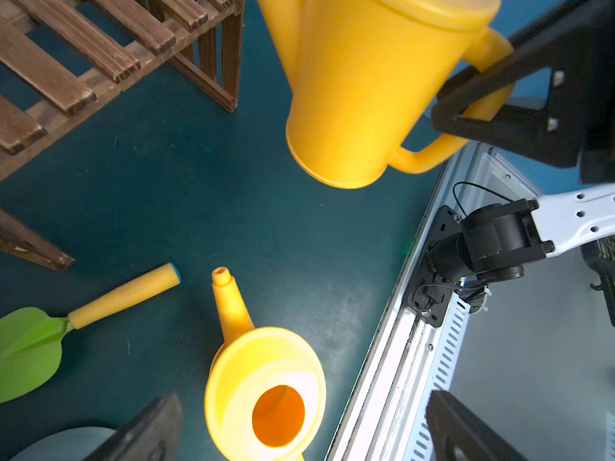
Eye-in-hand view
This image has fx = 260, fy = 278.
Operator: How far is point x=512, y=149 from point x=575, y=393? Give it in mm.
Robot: 560 mm
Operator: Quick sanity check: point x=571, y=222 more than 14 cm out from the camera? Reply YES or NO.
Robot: YES
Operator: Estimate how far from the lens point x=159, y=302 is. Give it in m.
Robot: 0.284 m
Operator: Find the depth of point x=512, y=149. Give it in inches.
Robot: 6.5 in
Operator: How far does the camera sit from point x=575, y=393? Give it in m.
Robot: 0.455 m
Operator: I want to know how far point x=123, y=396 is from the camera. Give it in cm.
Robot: 25.1 cm
